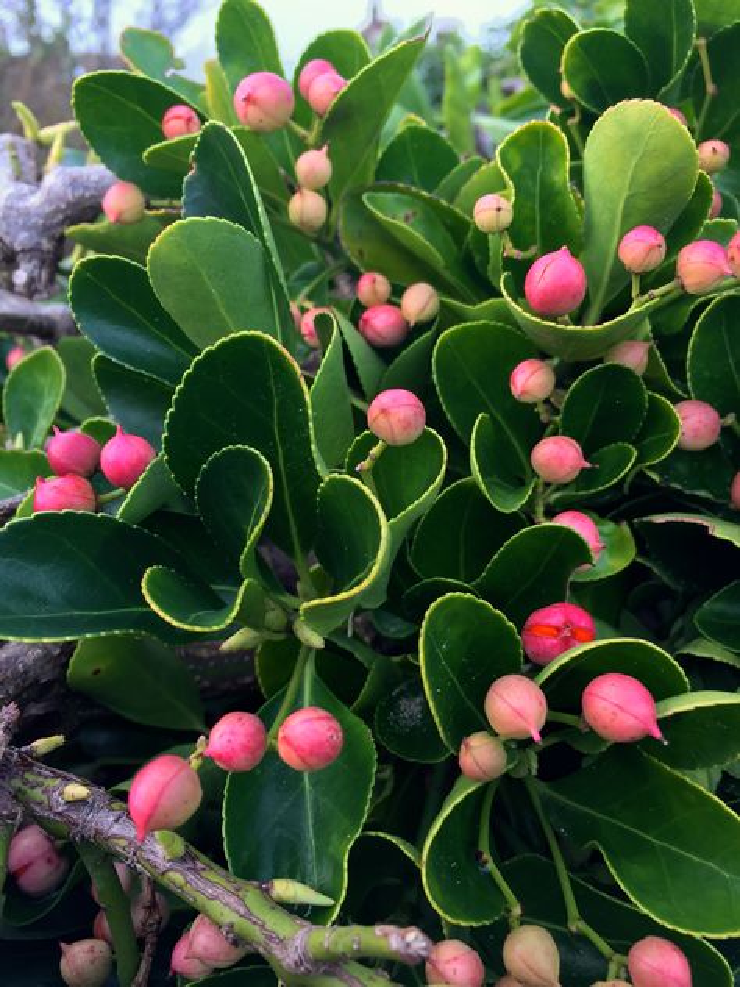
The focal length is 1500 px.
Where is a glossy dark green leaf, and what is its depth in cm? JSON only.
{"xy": [464, 661], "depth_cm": 19.5}
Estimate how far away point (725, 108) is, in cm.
25.4
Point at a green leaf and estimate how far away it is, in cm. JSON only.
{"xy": [302, 808], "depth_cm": 19.7}
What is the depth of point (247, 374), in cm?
19.1
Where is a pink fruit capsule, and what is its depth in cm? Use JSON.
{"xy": [163, 795], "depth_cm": 18.5}
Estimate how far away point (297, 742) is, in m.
0.185
